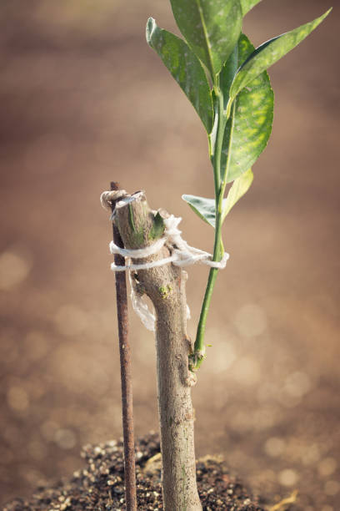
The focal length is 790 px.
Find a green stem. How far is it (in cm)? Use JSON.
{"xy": [217, 232], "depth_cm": 36.2}
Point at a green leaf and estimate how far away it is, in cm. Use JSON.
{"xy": [245, 118], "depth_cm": 36.9}
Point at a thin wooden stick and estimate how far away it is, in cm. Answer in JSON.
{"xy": [126, 372], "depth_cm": 37.9}
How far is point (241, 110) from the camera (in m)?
0.369
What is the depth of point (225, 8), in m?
0.321
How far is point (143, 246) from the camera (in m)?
0.360
